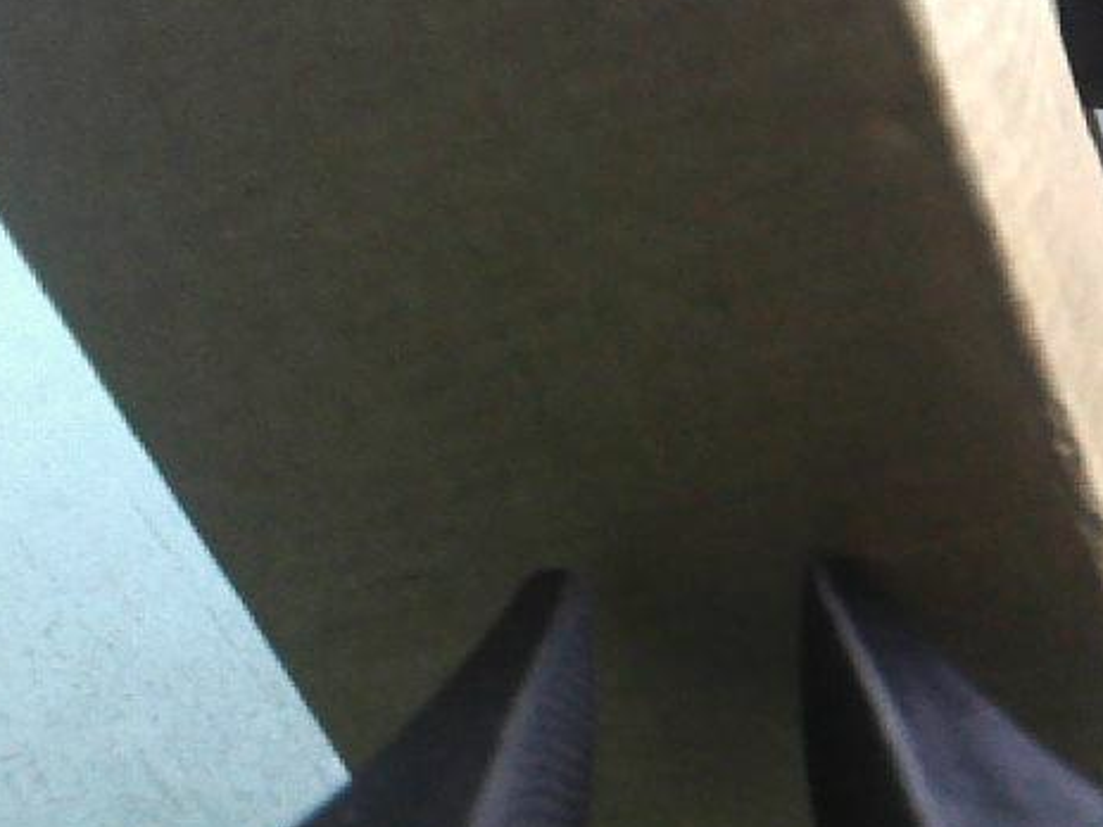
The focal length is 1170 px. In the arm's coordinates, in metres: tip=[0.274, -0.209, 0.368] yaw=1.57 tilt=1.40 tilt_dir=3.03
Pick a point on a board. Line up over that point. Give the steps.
Board: pixel (555, 188)
Where the gripper would land: (700, 651)
Gap right in the picture ~ -0.033 m
Gap up in the picture ~ 0.016 m
Picture right, in the arm's axes = (cos(yaw), sin(yaw)) = (cos(1.57), sin(1.57)) = (0.001, 1.000)
Picture up, in the arm's axes = (-sin(yaw), cos(yaw)) = (-1.000, 0.001)
Move = gap right * picture right + gap up * picture up = -0.033 * (0.001, 1.000) + 0.016 * (-1.000, 0.001) = (-0.016, -0.033) m
Goal = tip + move = (0.274, -0.209) + (-0.016, -0.033) = (0.258, -0.242) m
Distance to move = sqrt((-0.016)**2 + (-0.033)**2) = 0.037 m
Lined up before moving (within 0.02 m)? 0.037 >= 0.02, so no
